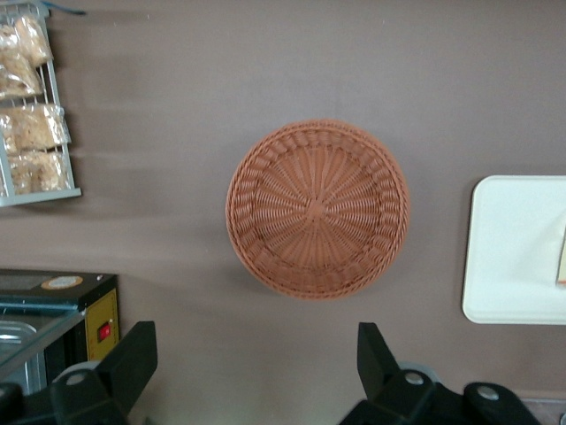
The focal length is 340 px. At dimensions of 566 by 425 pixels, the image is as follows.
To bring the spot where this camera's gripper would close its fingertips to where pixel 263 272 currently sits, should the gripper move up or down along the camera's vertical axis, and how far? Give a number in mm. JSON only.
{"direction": "down", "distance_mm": 41}

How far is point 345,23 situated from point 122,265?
0.574 metres

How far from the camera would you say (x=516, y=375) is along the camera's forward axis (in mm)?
641

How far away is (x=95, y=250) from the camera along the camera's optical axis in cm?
63.3

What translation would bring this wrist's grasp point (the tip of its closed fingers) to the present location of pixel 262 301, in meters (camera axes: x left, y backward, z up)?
(0.031, -0.473, -0.104)

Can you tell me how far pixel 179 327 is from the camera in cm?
65.1

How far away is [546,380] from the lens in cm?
64.0

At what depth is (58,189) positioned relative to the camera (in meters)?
0.565

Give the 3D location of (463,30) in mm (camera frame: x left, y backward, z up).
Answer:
(-287, -549, 300)

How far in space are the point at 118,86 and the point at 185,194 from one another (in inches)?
8.46

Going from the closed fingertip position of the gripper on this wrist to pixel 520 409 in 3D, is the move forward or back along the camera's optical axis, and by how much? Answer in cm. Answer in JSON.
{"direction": "back", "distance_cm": 7.3}

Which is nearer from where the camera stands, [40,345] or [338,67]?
[40,345]

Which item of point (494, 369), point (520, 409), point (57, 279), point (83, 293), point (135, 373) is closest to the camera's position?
point (520, 409)

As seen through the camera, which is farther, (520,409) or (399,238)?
(399,238)

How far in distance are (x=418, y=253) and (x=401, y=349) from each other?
7.35 inches

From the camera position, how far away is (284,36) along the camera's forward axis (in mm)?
561

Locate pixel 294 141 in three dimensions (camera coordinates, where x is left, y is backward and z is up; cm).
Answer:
(-1.5, -55.4, 12.2)

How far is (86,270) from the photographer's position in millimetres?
640

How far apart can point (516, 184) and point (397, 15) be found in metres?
0.345

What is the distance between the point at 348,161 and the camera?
22.65 inches

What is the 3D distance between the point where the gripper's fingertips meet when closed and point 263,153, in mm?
416

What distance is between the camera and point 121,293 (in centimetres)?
64.4

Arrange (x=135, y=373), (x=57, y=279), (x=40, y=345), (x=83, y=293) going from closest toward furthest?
(x=135, y=373) → (x=40, y=345) → (x=83, y=293) → (x=57, y=279)

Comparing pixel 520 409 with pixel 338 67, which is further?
pixel 338 67

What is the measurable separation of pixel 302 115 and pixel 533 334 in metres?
0.579

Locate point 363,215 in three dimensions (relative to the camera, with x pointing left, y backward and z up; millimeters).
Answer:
(-133, -590, 3)

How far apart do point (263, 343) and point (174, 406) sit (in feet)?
0.744
